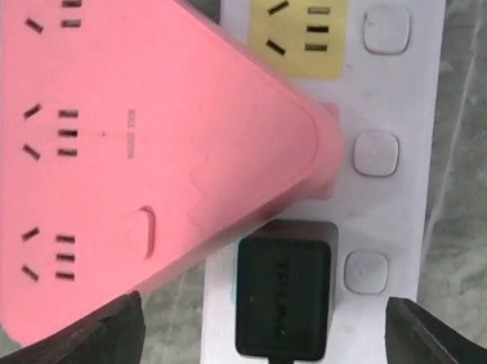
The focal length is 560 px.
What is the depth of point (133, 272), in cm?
18.3
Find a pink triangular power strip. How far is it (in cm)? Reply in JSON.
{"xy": [168, 144], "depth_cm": 17.6}
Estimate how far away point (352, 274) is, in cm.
20.0
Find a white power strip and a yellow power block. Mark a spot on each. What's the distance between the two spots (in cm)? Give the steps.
White power strip: at (379, 84), depth ~ 19.2 cm
Yellow power block: at (296, 4), depth ~ 19.3 cm
Offset in the image plane ~ 4.0 cm
Depth offset = 19.3 - 19.2 = 0.1 cm
Straight-line distance = sqrt(offset in the image plane**2 + depth offset**2) = sqrt(4.0**2 + 0.1**2) = 4.0 cm
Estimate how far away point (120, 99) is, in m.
0.18
